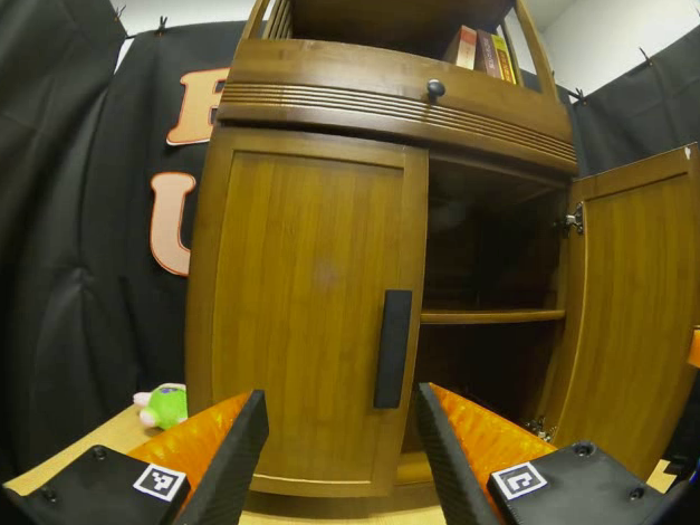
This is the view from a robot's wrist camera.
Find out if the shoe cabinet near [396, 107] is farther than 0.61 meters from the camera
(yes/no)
No.
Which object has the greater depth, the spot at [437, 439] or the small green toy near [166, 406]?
small green toy near [166, 406]
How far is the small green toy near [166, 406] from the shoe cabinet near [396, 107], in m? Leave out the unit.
0.689
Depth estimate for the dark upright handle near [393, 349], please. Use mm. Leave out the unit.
339
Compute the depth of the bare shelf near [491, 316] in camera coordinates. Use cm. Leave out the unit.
42.3
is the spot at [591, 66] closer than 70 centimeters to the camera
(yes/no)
No.
